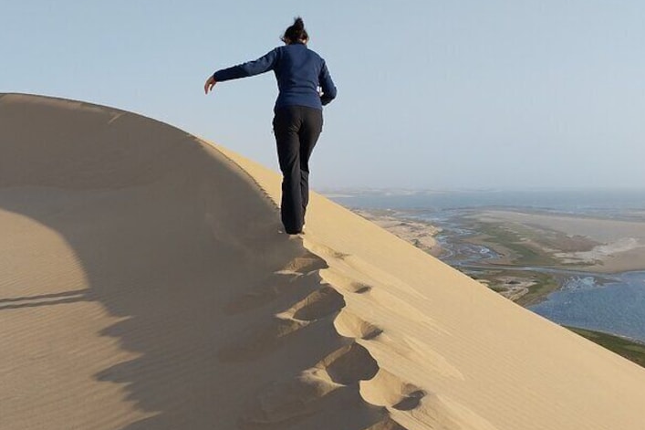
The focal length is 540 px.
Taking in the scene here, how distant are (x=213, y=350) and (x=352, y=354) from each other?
1069mm

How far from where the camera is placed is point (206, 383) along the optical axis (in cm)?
314

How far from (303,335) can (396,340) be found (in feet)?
1.95

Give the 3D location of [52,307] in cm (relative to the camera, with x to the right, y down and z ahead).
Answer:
(-241, 82, 480)

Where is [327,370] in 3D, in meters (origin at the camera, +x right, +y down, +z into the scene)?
(0.02, 0.82, 2.87)

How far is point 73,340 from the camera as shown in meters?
3.95

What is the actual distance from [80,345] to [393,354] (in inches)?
88.6

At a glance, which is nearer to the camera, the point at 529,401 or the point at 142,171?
the point at 529,401

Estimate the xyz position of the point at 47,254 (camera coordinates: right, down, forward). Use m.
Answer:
(-3.45, 0.49, 6.74)

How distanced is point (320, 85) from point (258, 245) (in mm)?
1681

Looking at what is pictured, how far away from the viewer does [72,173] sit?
39.0 ft

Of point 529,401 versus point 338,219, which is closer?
point 529,401

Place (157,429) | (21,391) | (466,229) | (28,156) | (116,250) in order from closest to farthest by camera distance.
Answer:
(157,429), (21,391), (116,250), (28,156), (466,229)

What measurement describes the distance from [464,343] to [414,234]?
2077 inches

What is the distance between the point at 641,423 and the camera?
419cm

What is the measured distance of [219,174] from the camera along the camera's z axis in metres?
8.68

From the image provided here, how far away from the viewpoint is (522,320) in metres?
6.71

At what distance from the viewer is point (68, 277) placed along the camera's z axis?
5680 mm

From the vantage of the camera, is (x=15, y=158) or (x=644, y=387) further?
(x=15, y=158)

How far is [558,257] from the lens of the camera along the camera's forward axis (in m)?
43.7

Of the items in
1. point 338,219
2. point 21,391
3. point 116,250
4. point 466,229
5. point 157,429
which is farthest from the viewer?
point 466,229

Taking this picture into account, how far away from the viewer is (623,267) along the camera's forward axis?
39473 mm

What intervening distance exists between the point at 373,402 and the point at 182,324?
206 cm
